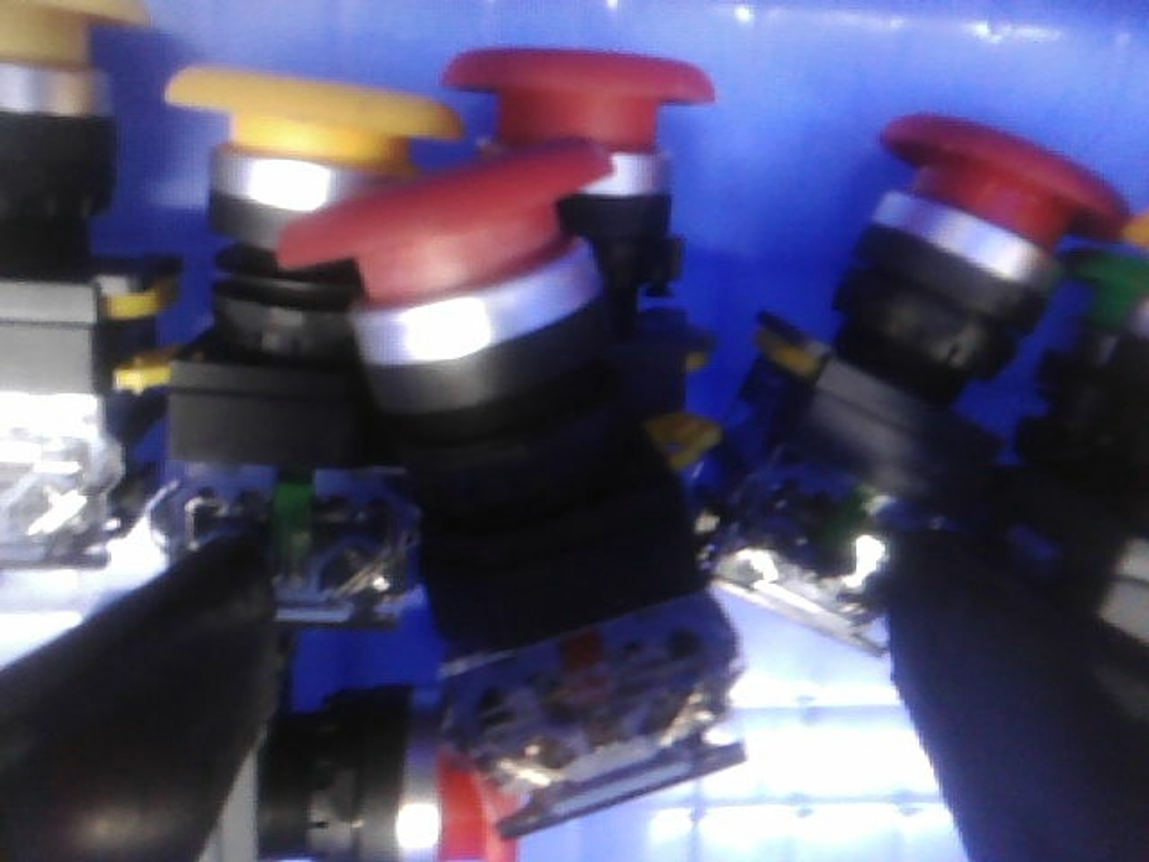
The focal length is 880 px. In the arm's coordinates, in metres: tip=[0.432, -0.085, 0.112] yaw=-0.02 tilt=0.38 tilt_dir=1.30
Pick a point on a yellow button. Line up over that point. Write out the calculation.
Yellow button: pixel (309, 114)
Going straight down, the gripper lands at: (572, 646)
Offset right in the picture ≈ -0.036 m
Offset up in the picture ≈ 0.067 m
Picture right, in the arm's axes = (cos(yaw), sin(yaw)) = (cos(-0.02), sin(-0.02)) = (1.000, -0.020)
Picture up, in the arm's axes = (-sin(yaw), cos(yaw)) = (0.020, 1.000)
Move = offset right * picture right + offset up * picture up = -0.036 * (1.000, -0.020) + 0.067 * (0.020, 1.000) = (-0.035, 0.068) m
New position = tip + move = (0.432, -0.085) + (-0.035, 0.068) = (0.397, -0.017) m
Distance to move = sqrt((-0.035)^2 + 0.068^2) = 0.076 m
Lined up to begin with (within 0.02 m)? 0.076 >= 0.02, so no
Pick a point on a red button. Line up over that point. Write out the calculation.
Red button: pixel (471, 272)
Going straight down, the gripper lands at: (572, 646)
Offset right in the picture ≈ -0.016 m
Offset up in the picture ≈ 0.046 m
Picture right, in the arm's axes = (cos(yaw), sin(yaw)) = (cos(-0.02), sin(-0.02)) = (1.000, -0.020)
Picture up, in the arm's axes = (-sin(yaw), cos(yaw)) = (0.020, 1.000)
Move = offset right * picture right + offset up * picture up = -0.016 * (1.000, -0.020) + 0.046 * (0.020, 1.000) = (-0.015, 0.046) m
New position = tip + move = (0.432, -0.085) + (-0.015, 0.046) = (0.417, -0.039) m
Distance to move = sqrt((-0.015)^2 + 0.046^2) = 0.048 m
Lined up to begin with (within 0.02 m)? 0.048 >= 0.02, so no
